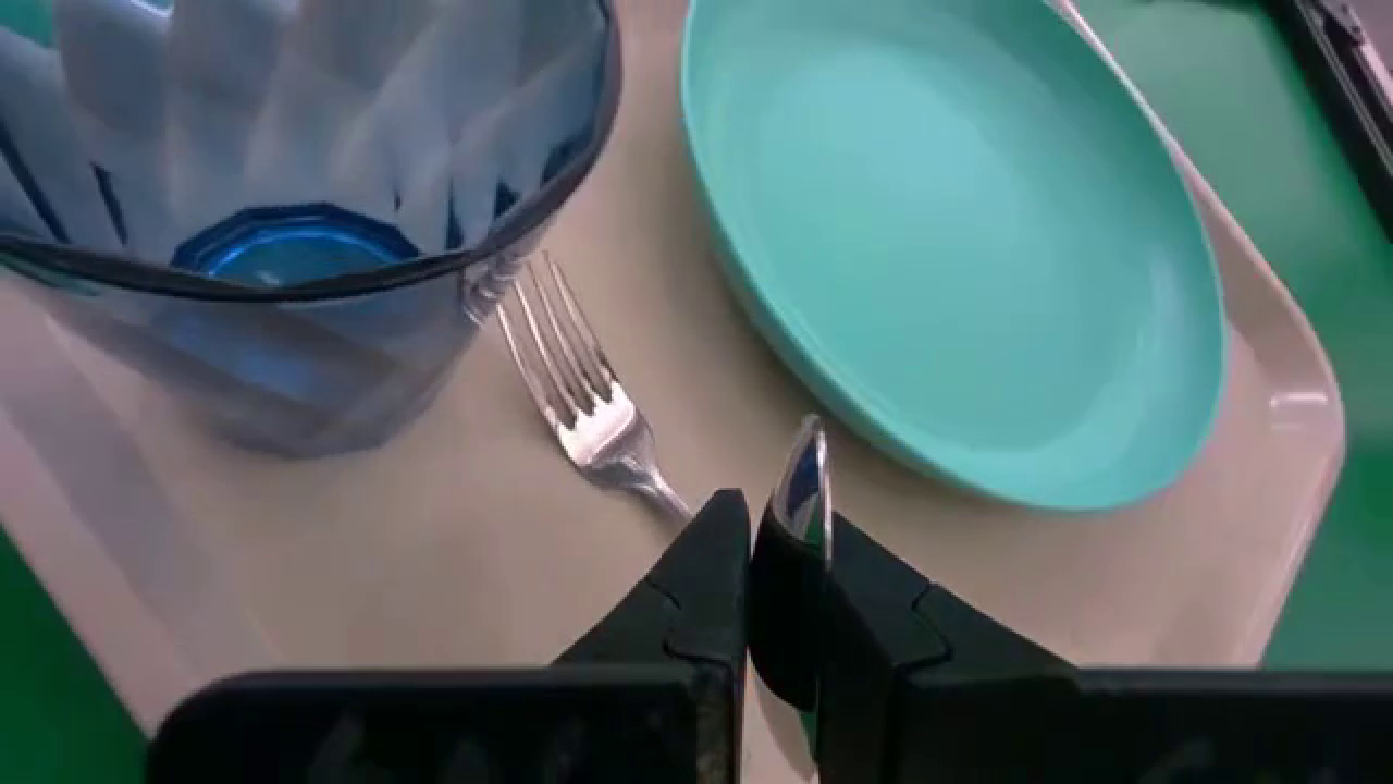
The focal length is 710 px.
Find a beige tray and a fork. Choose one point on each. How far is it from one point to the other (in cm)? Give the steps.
Beige tray: pixel (432, 552), depth ~ 16.7 cm
Fork: pixel (593, 414), depth ~ 19.8 cm
Offset across the image ~ 4.6 cm
Depth offset = 19.8 - 16.7 = 3.1 cm
Distance = sqrt(offset across the image**2 + depth offset**2) = sqrt(4.6**2 + 3.1**2) = 5.5 cm
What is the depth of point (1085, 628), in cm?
25.5
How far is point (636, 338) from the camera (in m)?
0.214
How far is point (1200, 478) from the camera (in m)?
0.315
